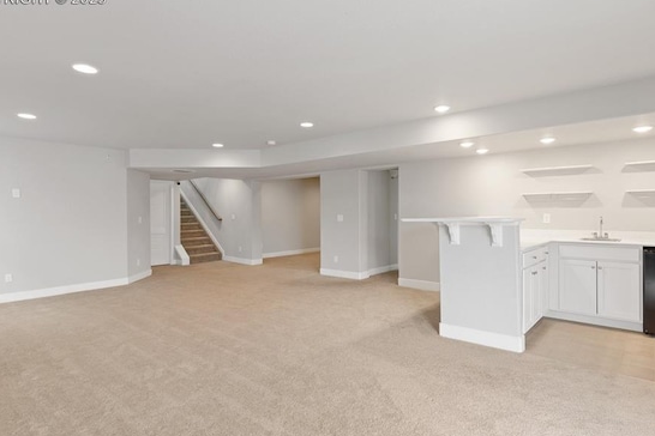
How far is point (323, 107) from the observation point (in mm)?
4068

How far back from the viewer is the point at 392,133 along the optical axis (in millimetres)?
4862

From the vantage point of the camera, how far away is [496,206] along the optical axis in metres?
5.25

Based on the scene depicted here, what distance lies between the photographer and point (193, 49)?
104 inches

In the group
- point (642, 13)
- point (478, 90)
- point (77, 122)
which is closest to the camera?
point (642, 13)

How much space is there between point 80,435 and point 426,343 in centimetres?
271

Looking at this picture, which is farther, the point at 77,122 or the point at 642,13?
the point at 77,122

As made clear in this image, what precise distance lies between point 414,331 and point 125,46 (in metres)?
3.53

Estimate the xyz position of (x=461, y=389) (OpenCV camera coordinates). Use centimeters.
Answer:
(94, 121, 261)

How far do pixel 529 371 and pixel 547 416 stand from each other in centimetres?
68

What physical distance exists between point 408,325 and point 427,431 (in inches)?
80.1

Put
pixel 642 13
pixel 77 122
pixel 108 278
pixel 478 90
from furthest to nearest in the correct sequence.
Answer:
pixel 108 278, pixel 77 122, pixel 478 90, pixel 642 13

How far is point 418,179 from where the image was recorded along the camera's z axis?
6.14m

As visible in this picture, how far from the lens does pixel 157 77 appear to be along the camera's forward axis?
3.19m

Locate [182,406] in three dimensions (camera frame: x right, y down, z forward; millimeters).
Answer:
(-939, 1234, 2505)

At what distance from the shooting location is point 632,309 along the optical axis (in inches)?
147

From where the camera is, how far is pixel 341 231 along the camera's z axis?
7.35 m

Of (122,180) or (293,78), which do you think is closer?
(293,78)

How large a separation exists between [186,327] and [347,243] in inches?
145

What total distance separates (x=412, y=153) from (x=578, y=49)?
2777mm

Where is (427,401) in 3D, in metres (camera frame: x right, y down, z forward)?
(0.66, 1.21, 2.46)

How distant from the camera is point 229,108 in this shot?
4.13m

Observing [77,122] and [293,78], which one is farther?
[77,122]
